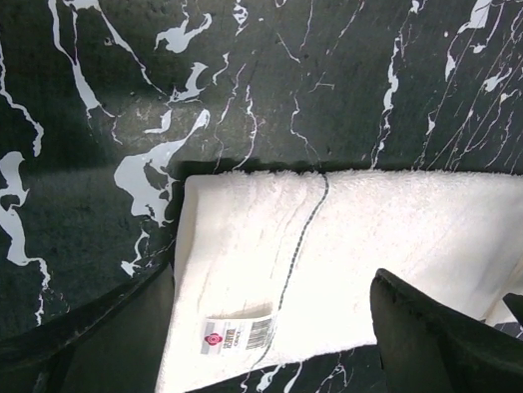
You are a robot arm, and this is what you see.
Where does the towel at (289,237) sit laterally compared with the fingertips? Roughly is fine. Right by 10 millimeters
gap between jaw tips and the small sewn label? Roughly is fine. 104 millimeters
